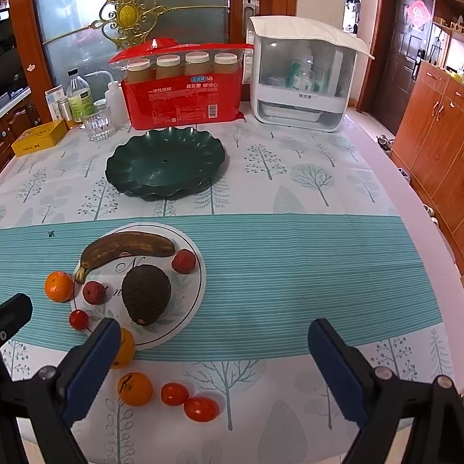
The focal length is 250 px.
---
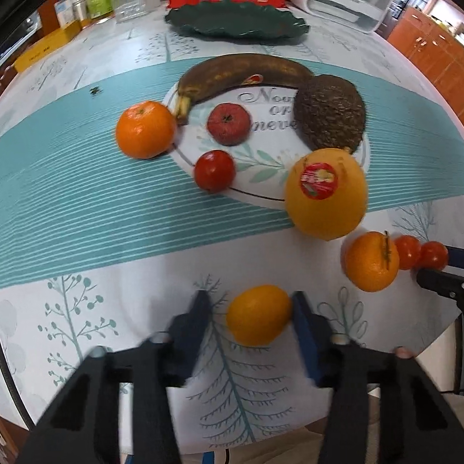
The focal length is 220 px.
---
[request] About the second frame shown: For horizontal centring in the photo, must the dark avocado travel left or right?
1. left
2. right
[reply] 1. left
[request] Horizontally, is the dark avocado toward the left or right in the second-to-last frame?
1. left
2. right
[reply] 1. left
